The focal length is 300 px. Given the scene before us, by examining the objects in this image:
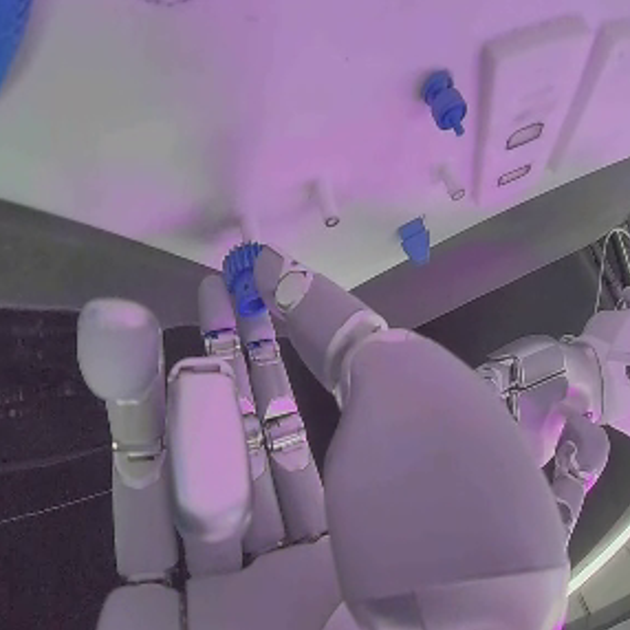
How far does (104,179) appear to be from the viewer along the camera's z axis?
94mm

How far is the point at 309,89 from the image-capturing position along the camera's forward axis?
9.7 cm

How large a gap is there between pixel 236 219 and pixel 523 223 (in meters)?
0.292

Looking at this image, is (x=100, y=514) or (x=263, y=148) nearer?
(x=263, y=148)

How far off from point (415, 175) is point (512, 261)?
0.339 metres

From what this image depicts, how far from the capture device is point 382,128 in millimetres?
123

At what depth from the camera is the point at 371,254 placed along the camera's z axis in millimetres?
240

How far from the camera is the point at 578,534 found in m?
0.761

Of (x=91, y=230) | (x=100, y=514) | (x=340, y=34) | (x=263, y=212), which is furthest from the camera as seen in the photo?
(x=100, y=514)

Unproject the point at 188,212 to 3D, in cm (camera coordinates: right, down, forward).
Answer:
(-5.8, -3.9, 12.9)

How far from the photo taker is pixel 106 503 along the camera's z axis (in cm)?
46.2

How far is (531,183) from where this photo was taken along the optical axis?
18.2 cm

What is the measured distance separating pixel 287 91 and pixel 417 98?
0.055 meters

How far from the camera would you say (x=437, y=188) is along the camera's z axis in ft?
0.578

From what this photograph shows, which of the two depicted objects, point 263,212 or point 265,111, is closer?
point 265,111

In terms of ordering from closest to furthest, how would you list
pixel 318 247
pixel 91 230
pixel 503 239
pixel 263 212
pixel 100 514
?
pixel 91 230 → pixel 263 212 → pixel 318 247 → pixel 503 239 → pixel 100 514

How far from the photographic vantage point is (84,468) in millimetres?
461

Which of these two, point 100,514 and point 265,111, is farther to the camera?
point 100,514

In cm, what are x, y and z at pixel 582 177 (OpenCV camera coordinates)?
(24.1, -11.3, 19.7)

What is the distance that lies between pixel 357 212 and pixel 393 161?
39 millimetres

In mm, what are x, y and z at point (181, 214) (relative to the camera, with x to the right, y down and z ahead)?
(-61, -38, 129)

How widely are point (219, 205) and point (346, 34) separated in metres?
0.082

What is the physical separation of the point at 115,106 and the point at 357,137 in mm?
95
